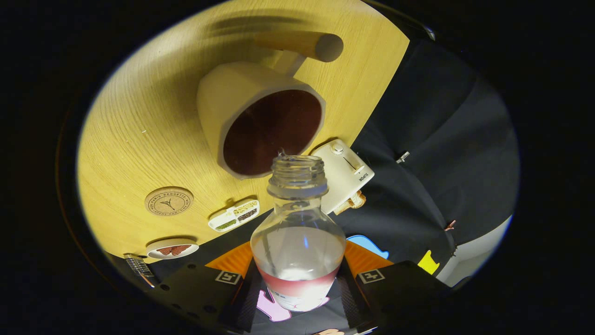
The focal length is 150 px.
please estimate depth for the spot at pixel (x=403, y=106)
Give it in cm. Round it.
66 centimetres
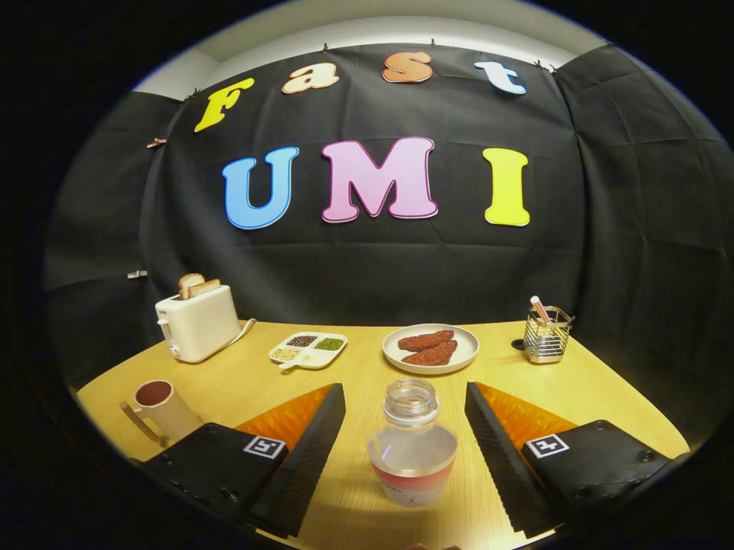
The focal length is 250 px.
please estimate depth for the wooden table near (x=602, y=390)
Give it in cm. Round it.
21 centimetres
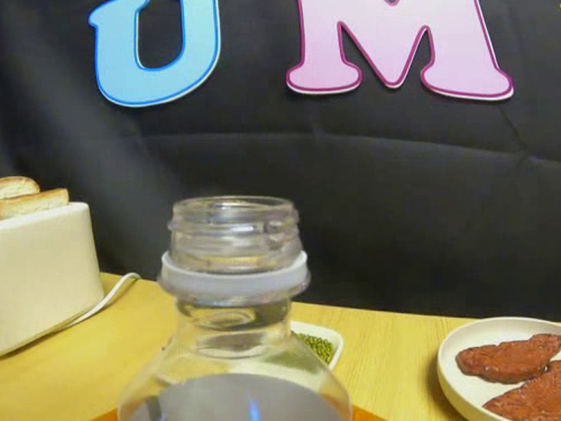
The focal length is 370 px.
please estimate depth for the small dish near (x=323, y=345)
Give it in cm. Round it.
32 centimetres
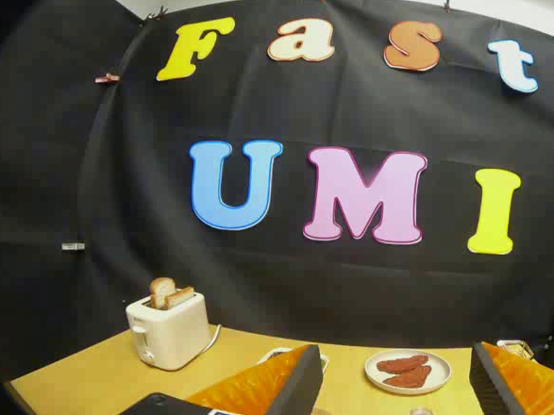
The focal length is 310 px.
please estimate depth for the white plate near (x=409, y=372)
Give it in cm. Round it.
54 centimetres
